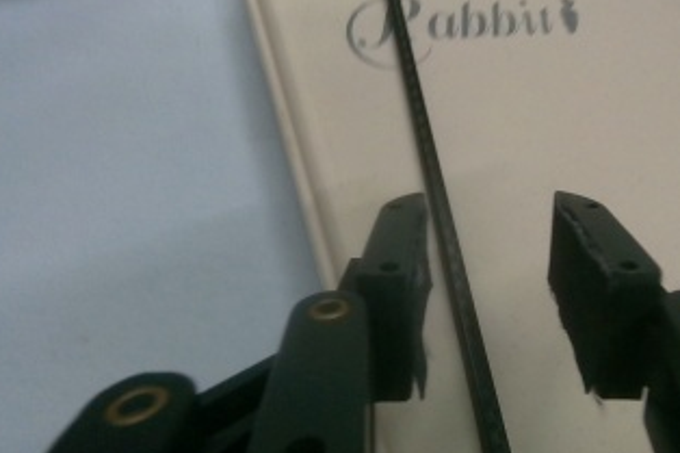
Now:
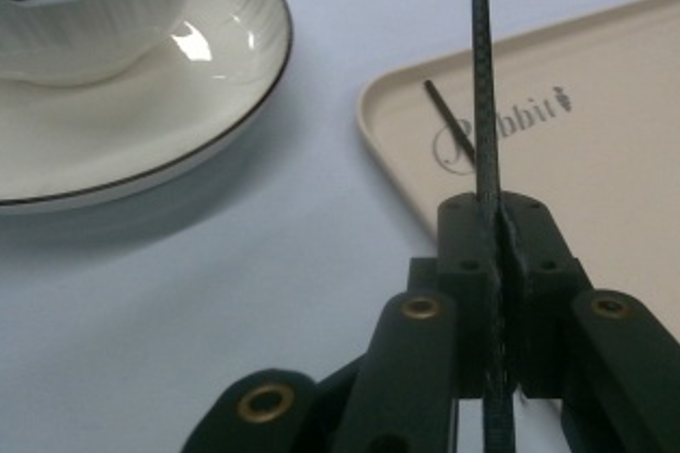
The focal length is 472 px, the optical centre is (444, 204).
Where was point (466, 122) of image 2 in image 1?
[414, 1]
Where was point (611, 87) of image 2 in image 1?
[643, 22]
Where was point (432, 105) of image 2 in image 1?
out of view
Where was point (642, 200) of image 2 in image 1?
[635, 177]
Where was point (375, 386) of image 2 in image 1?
on the gripper
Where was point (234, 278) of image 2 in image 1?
out of view
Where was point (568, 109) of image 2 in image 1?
[572, 30]
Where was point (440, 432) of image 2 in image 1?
on the gripper
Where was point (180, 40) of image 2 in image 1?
out of view
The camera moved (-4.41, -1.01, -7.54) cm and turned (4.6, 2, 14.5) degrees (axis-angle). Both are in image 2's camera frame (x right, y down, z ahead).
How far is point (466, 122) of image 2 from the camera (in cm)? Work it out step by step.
In image 1: (414, 1)
Lens distortion: small
With the camera's turn undone = (414, 1) rotated by (-4.6, -2, -14.5) degrees = (355, 59)
Parallax in x = 355 - 466 = -111 px
Pixels from centre = 355 - 444 = -89 px
Depth = (focal length × move right - pixels from centre × move ahead) / parallax = (472 × (-4.41) - (-89) × (-7.54)) / (-111) = (-2081.52 - 671.06) / (-111) = -2752.58 / (-111) = 24.8 cm
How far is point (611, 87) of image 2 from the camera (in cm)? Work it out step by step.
In image 1: (643, 22)
Lens distortion: small
With the camera's turn undone = (643, 22) rotated by (-4.6, -2, -14.5) degrees = (574, 26)
Parallax in y = 26 - 87 = -61 px
Pixels from centre = 26 - 204 = -178 px
Depth = (focal length × move down - pixels from centre × move ahead) / parallax = (472 × (-1.01) - (-178) × (-7.54)) / (-61) = (-476.72 - 1342.12) / (-61) = -1818.84 / (-61) = 29.8 cm
